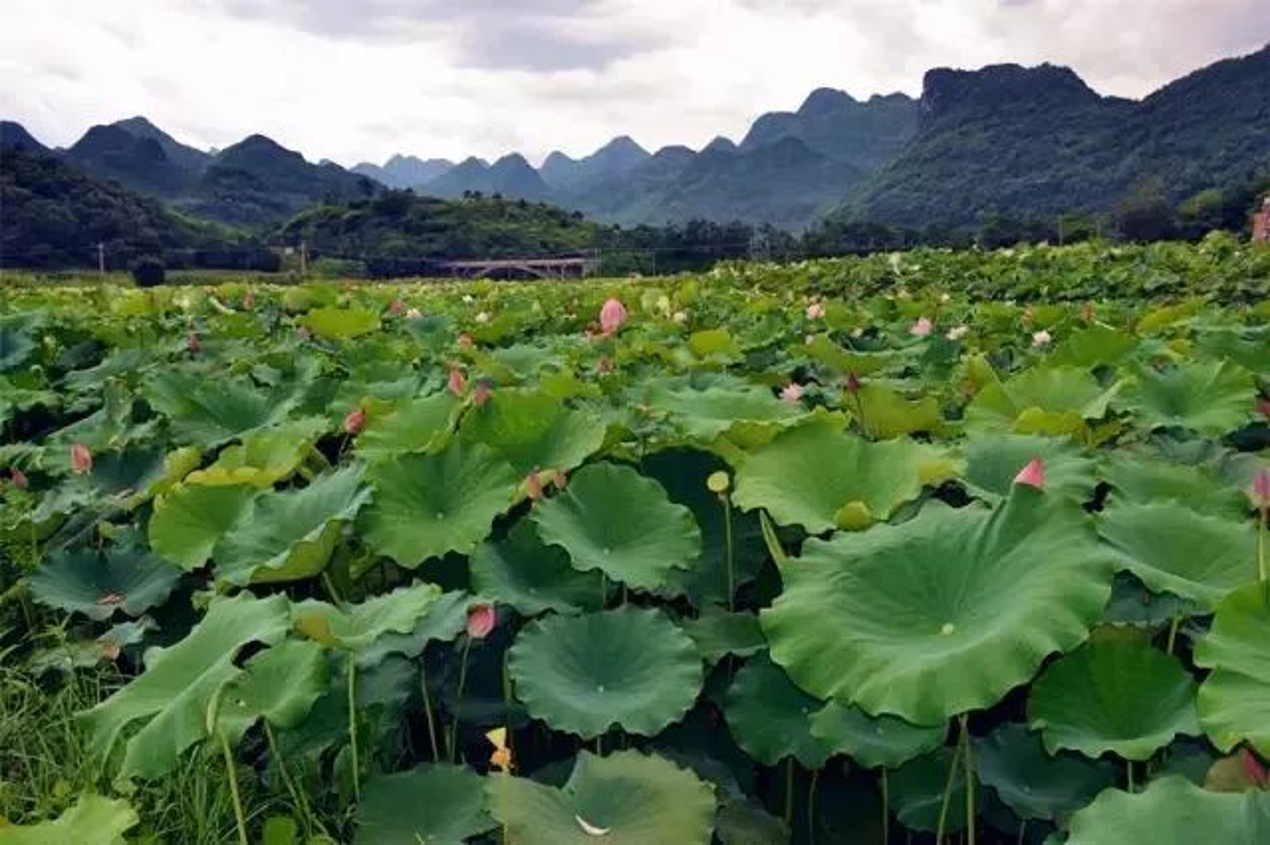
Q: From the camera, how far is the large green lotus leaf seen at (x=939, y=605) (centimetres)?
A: About 307.3 centimetres.
